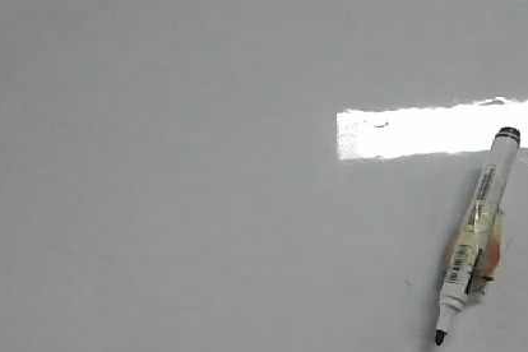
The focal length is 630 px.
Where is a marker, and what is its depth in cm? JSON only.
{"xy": [473, 237], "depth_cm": 35.0}
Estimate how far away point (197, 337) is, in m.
0.345
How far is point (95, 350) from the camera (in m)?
0.341
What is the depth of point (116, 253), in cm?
36.1
